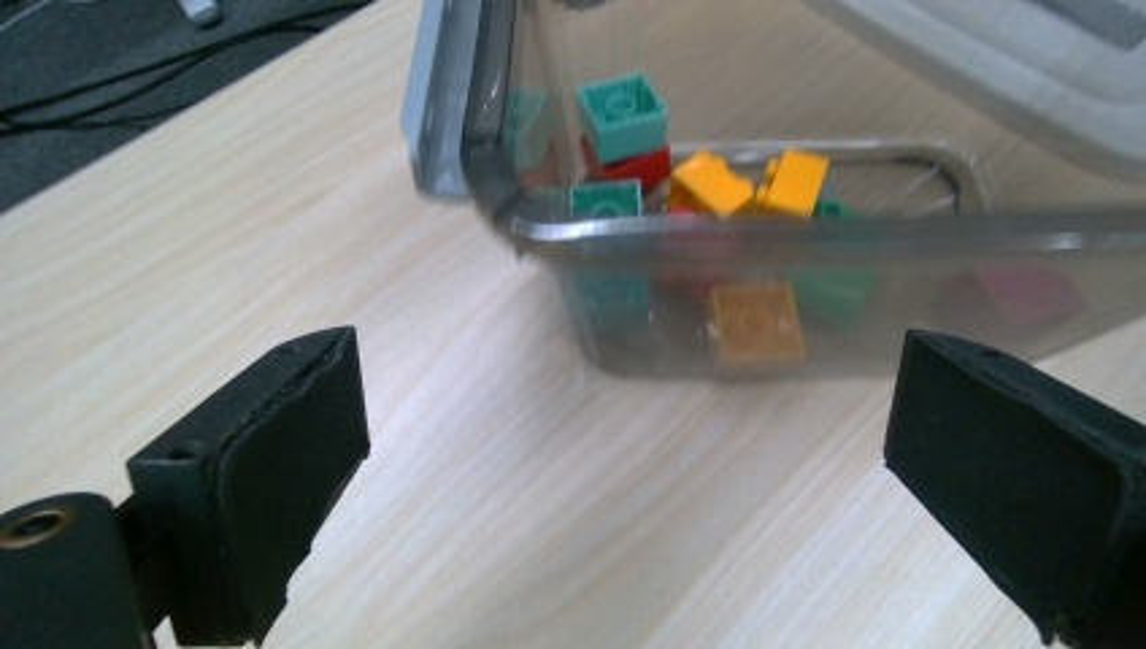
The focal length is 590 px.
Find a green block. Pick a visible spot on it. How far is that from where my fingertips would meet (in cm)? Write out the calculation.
Where the fingertips would meet: at (622, 363), depth ≈ 11.4 cm
Green block: at (623, 106), depth ≈ 25.8 cm
Forward = object depth - fingertip depth = 25.8 - 11.4 = 14.4 cm
Right of the fingertips ≈ 1.3 cm
Down from the fingertips ≈ -10.4 cm
Total distance = √(forward² + right² + down²) = √(14.4² + 1.3² + (-10.4)²) = 17.8 cm
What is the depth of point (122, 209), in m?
0.314
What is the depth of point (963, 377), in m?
0.079
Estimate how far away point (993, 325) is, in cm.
19.1
